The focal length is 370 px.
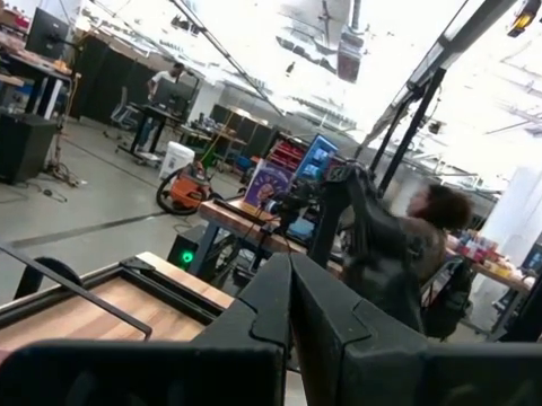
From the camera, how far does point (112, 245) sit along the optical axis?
10.636 ft

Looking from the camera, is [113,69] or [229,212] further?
[113,69]

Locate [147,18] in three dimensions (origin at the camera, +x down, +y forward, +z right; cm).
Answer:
(-288.7, 564.1, -193.6)

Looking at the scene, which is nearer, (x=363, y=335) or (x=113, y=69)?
(x=363, y=335)

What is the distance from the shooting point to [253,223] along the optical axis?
1.977 meters

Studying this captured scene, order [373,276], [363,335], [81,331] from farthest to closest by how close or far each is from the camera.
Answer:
[81,331] → [373,276] → [363,335]

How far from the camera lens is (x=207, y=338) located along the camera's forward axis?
0.186 feet

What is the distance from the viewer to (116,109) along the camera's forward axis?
5.812m

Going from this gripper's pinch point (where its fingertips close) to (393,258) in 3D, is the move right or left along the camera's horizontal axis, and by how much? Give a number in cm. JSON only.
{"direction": "right", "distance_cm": 17.4}

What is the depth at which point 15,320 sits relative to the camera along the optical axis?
1.736ft

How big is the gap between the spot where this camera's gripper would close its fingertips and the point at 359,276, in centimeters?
42.6

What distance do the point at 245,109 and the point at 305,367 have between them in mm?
6044

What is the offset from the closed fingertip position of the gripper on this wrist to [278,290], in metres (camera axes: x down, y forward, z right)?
(-0.001, -0.032, -0.005)

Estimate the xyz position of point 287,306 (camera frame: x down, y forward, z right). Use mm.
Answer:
(20, 72, 3)

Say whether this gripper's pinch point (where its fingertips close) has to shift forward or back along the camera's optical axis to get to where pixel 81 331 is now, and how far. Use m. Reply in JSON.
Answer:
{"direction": "forward", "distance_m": 0.474}

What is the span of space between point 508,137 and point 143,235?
5.018 meters

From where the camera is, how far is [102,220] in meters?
3.660

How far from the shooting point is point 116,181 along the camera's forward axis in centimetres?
514.2

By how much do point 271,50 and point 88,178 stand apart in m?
3.300

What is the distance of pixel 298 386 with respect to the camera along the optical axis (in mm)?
695

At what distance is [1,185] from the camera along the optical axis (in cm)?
335.4

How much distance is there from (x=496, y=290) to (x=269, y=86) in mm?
4279

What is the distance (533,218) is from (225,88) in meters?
4.666

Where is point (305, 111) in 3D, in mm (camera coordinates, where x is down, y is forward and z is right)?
(-1434, 5737, 530)

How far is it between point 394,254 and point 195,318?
448mm

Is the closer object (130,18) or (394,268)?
(394,268)

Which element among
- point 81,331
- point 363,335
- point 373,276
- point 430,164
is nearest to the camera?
point 363,335
